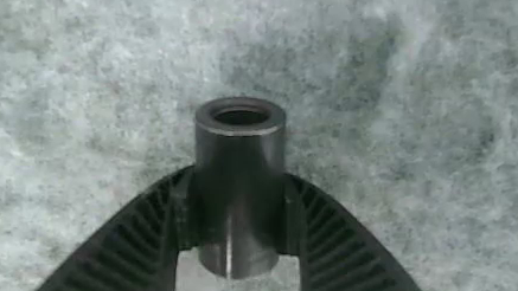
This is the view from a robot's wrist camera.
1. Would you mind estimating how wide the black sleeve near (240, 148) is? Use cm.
2.0
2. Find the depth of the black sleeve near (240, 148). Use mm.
106
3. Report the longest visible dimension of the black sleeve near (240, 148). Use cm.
4.0
